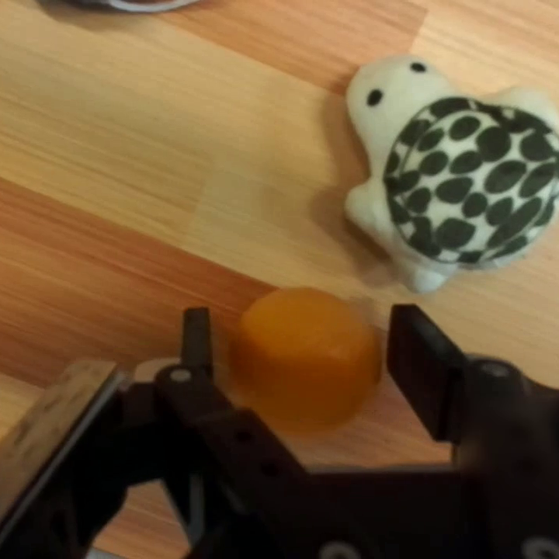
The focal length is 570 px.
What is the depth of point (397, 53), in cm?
17.1
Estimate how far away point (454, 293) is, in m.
0.187
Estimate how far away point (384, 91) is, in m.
0.151
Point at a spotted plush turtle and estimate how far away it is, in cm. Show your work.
Pixel: (473, 182)
Endpoints: (364, 66), (529, 248)
Size in pixels = √((529 - 364)² + (248 - 66)²) = 246 px
Real size ≈ 6.6 cm
Distance = focal length · real size / size in pixels = 570 · 6.6 / 246 = 15.3 cm
